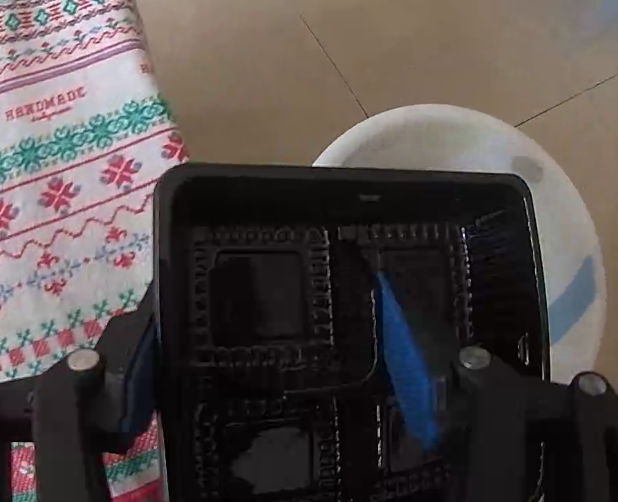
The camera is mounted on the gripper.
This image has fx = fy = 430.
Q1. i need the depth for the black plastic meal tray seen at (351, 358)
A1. The distance between the lens and the black plastic meal tray seen at (351, 358) is 124 mm.

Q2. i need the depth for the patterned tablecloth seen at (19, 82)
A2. The distance between the lens and the patterned tablecloth seen at (19, 82) is 157 mm.

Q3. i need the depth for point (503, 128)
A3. The distance between the lens and point (503, 128) is 215 mm.

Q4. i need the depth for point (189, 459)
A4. The distance between the lens and point (189, 459) is 97 mm.

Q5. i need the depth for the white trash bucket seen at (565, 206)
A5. The distance between the lens and the white trash bucket seen at (565, 206) is 216 mm.

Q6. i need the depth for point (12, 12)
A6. The distance between the lens and point (12, 12) is 165 mm.

